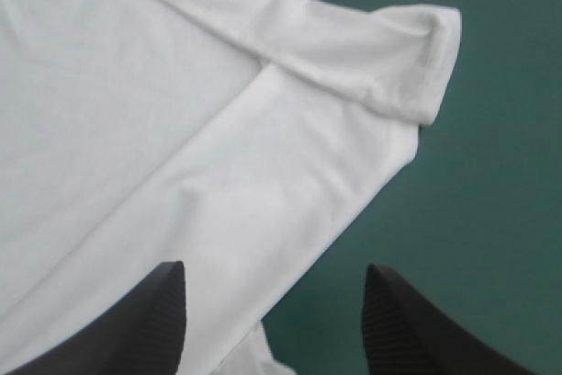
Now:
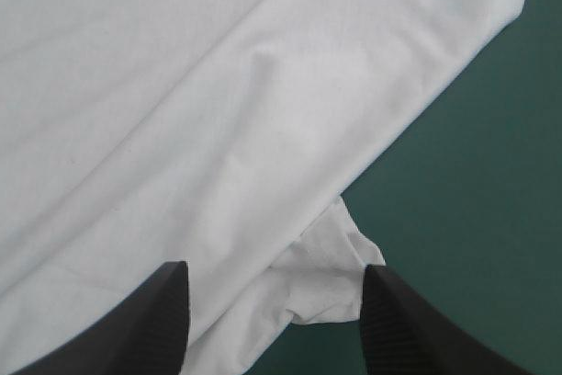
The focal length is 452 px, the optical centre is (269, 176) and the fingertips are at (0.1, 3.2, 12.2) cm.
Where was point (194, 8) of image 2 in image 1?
[126, 145]
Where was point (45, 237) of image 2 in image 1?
out of view
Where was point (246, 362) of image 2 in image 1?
out of view
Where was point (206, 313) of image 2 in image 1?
out of view
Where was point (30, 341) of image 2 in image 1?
out of view
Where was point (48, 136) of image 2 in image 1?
out of view
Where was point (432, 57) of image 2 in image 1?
[340, 194]
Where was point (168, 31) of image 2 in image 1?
[101, 165]
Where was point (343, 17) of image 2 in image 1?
[262, 156]
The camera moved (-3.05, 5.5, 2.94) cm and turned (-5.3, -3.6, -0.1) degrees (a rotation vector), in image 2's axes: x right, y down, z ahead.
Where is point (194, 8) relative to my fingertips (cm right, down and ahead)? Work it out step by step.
Same point in image 1: (126, 145)
Lens distortion: small
Corrected for the turn = (126, 145) rotated by (5.3, 3.6, 0.1) degrees = (155, 103)
Disparity in y = 103 - 8 = 95 px
Pixels from centre = 103 - 176 = -73 px
Depth = (focal length * move down - pixels from centre * move ahead) / disparity = (452 * 5.5 - (-73) * 2.94) / 95 = (2486 - (-214.62)) / 95 = 2700.62 / 95 = 28.4 cm
Right of the camera: about -4.7 cm
Down from the camera: about -10.4 cm
From the fingertips = (right, down, depth) - fingertips = (-4.7, -10.4, 28.4) - (0.1, 3.2, 12.2) = (-4.8, -13.6, 16.2) cm
Is that point where the fingertips would close? no
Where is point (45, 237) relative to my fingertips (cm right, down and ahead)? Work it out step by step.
Same point in image 1: out of view, so can't triangulate
Depth by eye: about 27.7 cm
Right of the camera = (x - centre x) * depth / focal length = (45 - 269) * 27.7 / 452 = -13.7 cm
Down from the camera = (y - centre y) * depth / focal length = (237 - 176) * 27.7 / 452 = 3.7 cm
From the fingertips = (right, down, depth) - fingertips = (-13.7, 3.7, 27.7) - (0.1, 3.2, 12.2) = (-13.8, 0.5, 15.5) cm
Is that point where the fingertips would close? no
